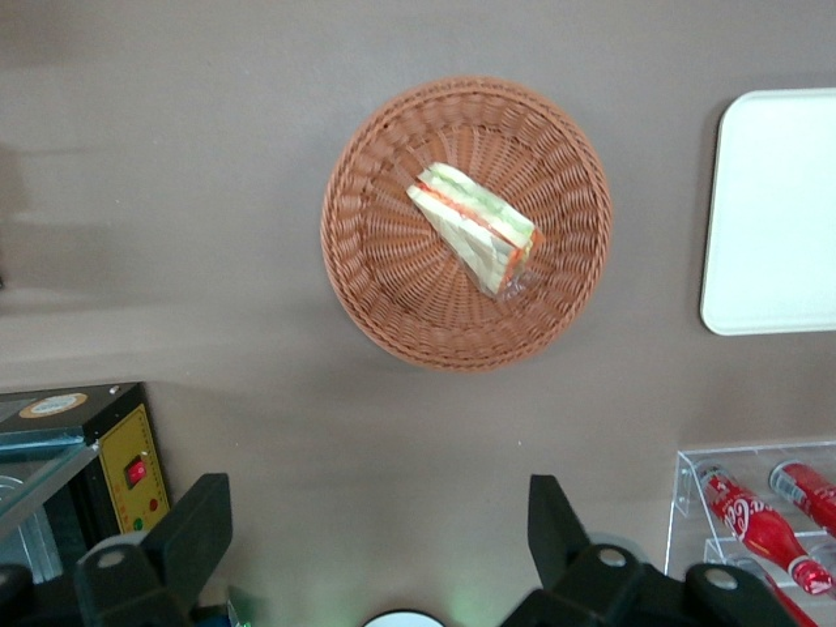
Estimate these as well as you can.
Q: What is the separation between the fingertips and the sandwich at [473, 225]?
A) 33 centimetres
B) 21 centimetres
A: A) 33 centimetres
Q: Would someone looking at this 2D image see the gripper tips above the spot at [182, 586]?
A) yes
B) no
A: A) yes
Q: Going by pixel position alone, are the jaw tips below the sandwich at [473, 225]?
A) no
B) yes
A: B) yes
